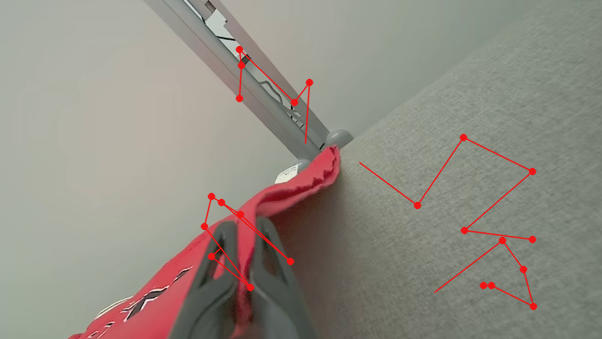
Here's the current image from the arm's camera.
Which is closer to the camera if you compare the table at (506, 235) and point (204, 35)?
The table at (506, 235).
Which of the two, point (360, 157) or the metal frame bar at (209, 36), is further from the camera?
The metal frame bar at (209, 36).
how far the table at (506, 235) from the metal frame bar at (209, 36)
~46.6 cm.
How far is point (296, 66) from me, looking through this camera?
~55.4 cm.
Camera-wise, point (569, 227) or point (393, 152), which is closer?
Point (569, 227).
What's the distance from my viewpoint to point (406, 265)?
~17.5 cm.
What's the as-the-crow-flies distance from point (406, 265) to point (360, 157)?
~11.3 cm.
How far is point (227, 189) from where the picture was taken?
~63.5 cm.
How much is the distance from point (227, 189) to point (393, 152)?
~43.1 cm.
